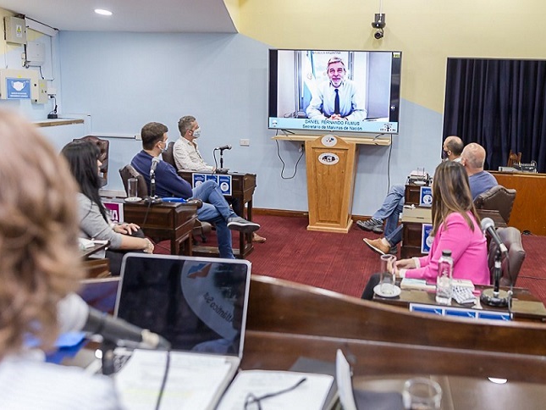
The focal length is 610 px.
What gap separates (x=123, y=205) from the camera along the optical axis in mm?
4251

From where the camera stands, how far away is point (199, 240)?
590cm

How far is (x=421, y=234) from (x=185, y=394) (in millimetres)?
3033

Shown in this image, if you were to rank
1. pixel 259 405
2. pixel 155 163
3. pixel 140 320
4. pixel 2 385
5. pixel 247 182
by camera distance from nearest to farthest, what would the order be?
1. pixel 2 385
2. pixel 259 405
3. pixel 140 320
4. pixel 155 163
5. pixel 247 182

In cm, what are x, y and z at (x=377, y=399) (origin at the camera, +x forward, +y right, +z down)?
(121, 21, 39)

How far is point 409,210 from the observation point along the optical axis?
4.35m

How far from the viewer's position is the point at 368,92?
21.0ft

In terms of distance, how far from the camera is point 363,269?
5.14 meters

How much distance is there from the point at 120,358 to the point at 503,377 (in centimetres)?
83

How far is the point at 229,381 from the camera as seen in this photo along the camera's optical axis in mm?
1249

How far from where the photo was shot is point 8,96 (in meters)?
6.43

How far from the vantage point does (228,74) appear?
7000 millimetres

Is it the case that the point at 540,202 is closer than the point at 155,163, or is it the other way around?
the point at 155,163

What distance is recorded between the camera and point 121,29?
710cm

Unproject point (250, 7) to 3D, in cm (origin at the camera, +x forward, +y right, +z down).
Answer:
(678, -26, -222)

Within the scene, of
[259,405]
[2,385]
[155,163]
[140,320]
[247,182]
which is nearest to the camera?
[2,385]

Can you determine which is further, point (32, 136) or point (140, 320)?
point (140, 320)

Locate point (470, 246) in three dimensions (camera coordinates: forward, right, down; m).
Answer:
(2.97, 0.96, 0.20)

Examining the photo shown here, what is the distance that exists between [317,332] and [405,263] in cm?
182

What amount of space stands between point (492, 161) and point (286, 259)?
13.6 ft

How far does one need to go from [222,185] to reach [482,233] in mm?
3029

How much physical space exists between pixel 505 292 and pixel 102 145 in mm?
5839

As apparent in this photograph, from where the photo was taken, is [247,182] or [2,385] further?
[247,182]
